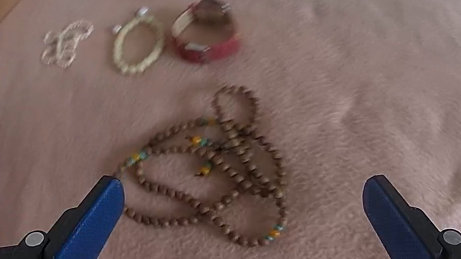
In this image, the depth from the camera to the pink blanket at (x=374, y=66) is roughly 9 inches.
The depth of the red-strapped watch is 9 inches.
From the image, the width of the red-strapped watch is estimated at 2 inches.
